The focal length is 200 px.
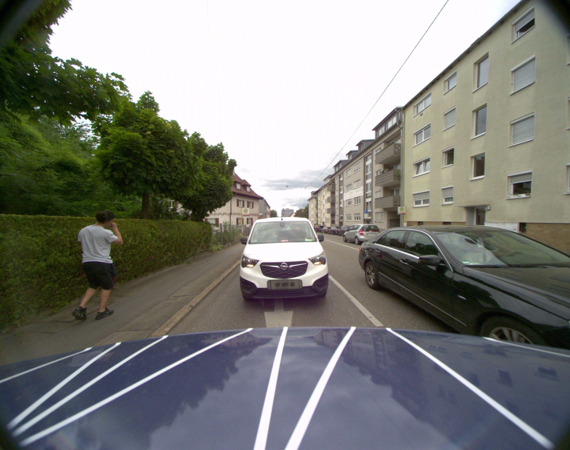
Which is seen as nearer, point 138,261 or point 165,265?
point 138,261

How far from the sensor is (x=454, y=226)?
49.0 feet

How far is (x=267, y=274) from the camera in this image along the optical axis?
11.3ft

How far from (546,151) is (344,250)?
10.7 meters

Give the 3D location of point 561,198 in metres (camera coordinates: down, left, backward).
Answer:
(-1.31, -12.64, -9.18)

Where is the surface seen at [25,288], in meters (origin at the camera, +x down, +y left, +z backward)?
(0.89, 3.77, -2.90)

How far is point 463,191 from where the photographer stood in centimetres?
1410

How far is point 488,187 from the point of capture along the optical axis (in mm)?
12443

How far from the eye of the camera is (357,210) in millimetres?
33321

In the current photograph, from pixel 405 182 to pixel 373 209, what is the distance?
739cm

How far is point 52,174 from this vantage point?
283 inches

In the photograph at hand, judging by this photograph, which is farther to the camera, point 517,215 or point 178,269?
point 517,215

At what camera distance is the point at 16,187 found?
6505 millimetres

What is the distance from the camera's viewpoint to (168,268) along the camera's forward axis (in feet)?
22.4

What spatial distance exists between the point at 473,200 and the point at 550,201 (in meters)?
3.84

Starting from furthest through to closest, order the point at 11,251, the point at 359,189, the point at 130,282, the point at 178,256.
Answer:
the point at 359,189
the point at 178,256
the point at 130,282
the point at 11,251

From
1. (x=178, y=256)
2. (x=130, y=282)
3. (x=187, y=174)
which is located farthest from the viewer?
(x=178, y=256)

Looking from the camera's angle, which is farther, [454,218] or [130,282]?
[454,218]

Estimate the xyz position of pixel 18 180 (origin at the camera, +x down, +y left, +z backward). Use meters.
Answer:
(-1.47, 8.51, -6.36)

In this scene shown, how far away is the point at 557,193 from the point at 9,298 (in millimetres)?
17879

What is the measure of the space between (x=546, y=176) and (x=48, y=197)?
22182mm

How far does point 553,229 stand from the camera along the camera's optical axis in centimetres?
952

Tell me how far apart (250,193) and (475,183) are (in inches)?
1100
